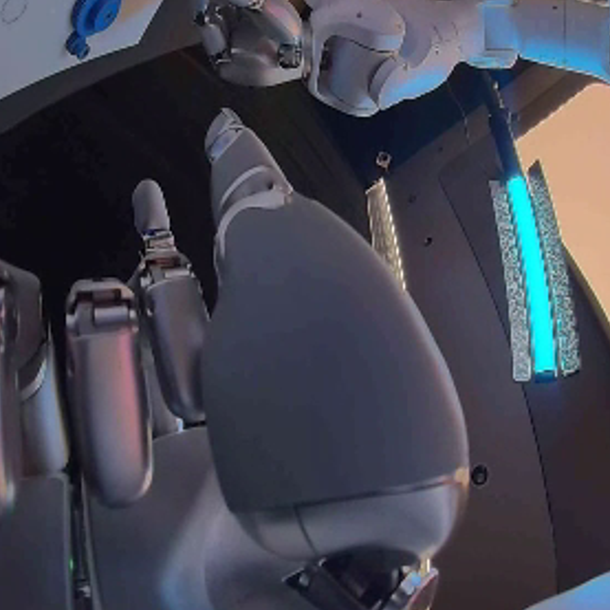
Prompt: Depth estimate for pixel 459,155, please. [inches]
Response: It's roughly 86.4in from the lens.

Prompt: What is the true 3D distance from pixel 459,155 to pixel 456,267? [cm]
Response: Estimated: 96.3cm.

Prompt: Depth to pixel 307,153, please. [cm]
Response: Estimated at 197.5cm.

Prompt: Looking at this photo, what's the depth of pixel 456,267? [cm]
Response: 173.5cm from the camera.

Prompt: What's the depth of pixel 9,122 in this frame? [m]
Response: Somewhere near 0.186m.

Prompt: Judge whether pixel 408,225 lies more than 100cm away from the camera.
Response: yep

